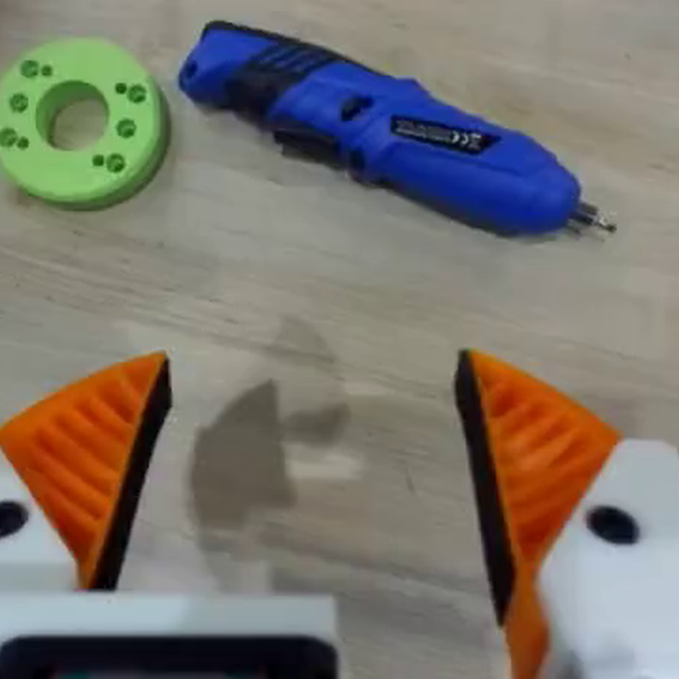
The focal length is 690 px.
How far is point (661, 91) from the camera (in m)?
0.368
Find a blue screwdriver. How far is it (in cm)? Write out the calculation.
Pixel: (380, 129)
Edge pixels: (192, 52), (598, 215)
Apparent size = sqrt((598 - 192)^2 + (215 - 52)^2) = 437 px
Real size ≈ 22.2 cm
Depth = focal length * real size / apparent size = 690 * 22.2 / 437 = 35.1 cm
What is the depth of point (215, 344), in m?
0.355
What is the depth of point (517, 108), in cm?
36.9
